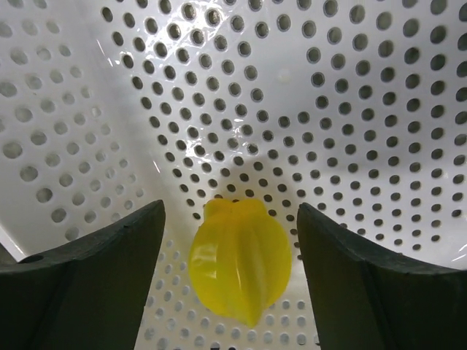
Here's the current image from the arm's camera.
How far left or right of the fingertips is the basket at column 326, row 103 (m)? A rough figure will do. Right by 0.05 m
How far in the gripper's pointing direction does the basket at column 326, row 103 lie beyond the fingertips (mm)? 43 mm
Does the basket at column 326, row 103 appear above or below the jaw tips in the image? Above
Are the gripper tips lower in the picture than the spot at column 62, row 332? No
